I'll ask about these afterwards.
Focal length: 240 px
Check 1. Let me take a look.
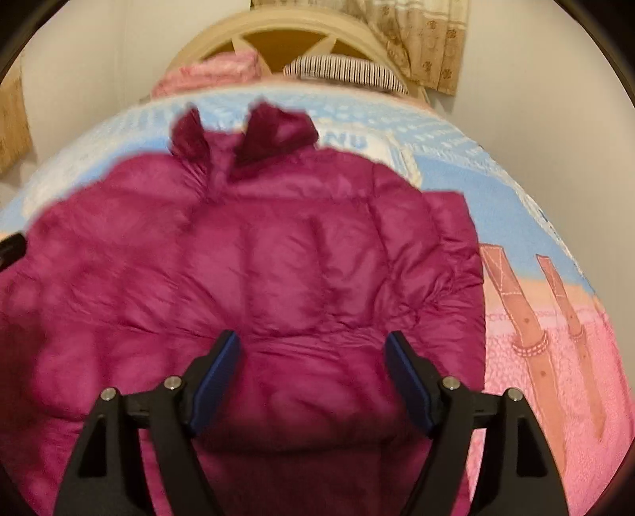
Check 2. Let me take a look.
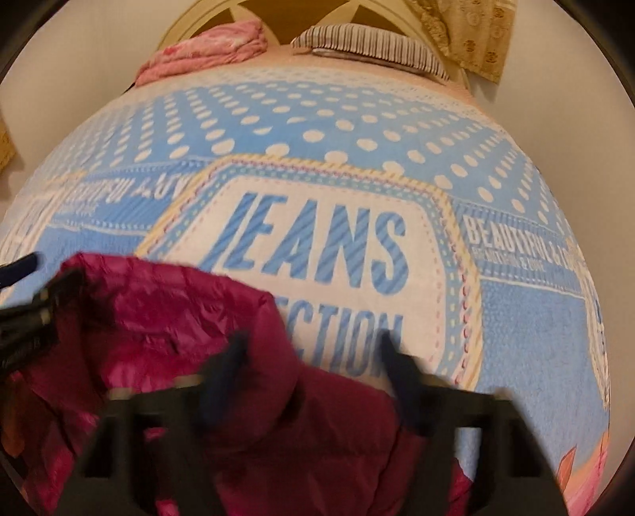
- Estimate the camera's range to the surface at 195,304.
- approx. 5.0 inches
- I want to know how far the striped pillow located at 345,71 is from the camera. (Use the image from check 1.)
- approx. 35.6 inches
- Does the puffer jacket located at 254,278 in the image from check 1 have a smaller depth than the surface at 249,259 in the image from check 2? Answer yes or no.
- yes
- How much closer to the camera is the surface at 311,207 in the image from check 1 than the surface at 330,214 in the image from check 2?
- 1.3 inches
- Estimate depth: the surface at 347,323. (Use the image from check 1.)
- approx. 5.0 inches
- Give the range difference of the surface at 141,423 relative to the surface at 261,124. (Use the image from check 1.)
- approx. -5.5 inches
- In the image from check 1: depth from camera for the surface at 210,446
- approx. 3.2 inches
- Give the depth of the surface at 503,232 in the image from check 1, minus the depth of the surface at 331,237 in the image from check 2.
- 1.9 inches
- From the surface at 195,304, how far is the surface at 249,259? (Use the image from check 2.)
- approx. 2.5 inches
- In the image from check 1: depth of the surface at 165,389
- approx. 2.5 inches
